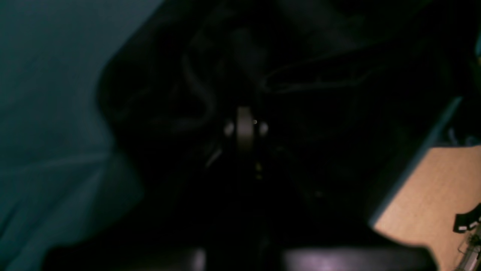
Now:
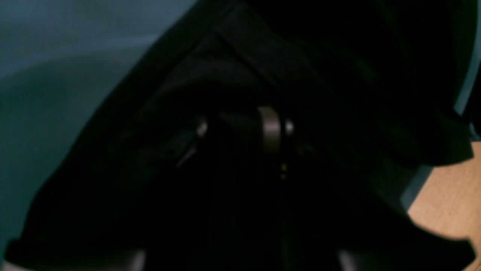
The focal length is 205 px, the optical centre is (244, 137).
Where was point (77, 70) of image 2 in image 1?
out of view
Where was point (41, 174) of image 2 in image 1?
[107, 39]
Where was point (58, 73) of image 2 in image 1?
out of view
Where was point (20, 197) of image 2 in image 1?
[82, 58]
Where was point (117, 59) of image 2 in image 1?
out of view
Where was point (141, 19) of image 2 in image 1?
out of view
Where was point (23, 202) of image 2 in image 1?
[84, 64]
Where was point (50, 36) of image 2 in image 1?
out of view
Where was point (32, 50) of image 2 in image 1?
out of view
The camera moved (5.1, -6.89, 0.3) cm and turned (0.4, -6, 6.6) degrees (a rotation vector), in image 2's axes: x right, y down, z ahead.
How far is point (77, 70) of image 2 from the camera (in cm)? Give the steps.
Same point in image 1: out of view, so can't triangulate
Depth by eye ≈ 12.5 cm
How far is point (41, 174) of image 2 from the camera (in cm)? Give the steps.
Same point in image 1: (107, 39)
Lens distortion: small
Without the rotation = (107, 39) rotated by (-0.4, 6, -6.6) degrees = (127, 61)
Parallax in y = 61 − 174 = -113 px
Pixels from centre = 61 − 137 = -76 px
Depth = (focal length × move down − pixels from centre × move ahead) / parallax = (205 × (-6.89) − (-76) × 0.3) / (-113) = (-1412.45 − (-22.8)) / (-113) = -1389.65 / (-113) = 12.3 cm
